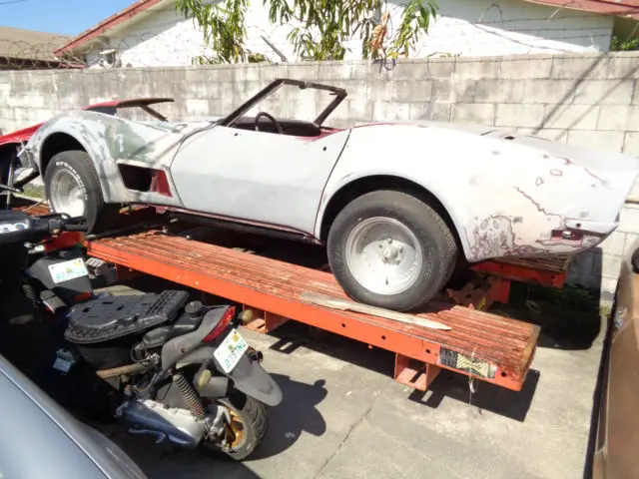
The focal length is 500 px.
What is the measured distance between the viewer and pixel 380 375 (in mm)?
3322

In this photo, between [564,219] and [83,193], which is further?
[83,193]

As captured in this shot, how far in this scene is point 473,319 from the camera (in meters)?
3.00

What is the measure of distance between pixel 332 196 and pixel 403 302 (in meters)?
0.78

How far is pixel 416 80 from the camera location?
5016mm

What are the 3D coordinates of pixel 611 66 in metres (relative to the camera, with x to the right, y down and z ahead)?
(2.42, -1.44, 4.12)

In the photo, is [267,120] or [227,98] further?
[227,98]

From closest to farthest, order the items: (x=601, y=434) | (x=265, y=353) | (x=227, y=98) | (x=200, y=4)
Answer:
(x=601, y=434) → (x=265, y=353) → (x=227, y=98) → (x=200, y=4)

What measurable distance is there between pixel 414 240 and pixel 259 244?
2.24m

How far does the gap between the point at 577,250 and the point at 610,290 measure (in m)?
2.36

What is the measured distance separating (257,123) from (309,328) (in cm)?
172

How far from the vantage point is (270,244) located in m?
4.83

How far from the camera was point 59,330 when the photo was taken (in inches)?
99.0

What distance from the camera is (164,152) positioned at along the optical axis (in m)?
3.84

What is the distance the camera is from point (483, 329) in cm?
287

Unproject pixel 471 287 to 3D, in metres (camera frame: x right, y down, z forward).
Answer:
(1.07, 0.34, 3.49)

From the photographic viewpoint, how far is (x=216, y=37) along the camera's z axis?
298 inches

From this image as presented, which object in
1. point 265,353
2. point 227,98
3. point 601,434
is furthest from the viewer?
point 227,98

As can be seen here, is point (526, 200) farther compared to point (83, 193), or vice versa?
point (83, 193)

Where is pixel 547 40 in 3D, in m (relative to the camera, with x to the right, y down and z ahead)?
(3.30, -2.88, 7.18)

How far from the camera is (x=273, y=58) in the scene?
9.47 m

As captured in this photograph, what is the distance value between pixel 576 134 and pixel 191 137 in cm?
331

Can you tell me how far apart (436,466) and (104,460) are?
1736 millimetres
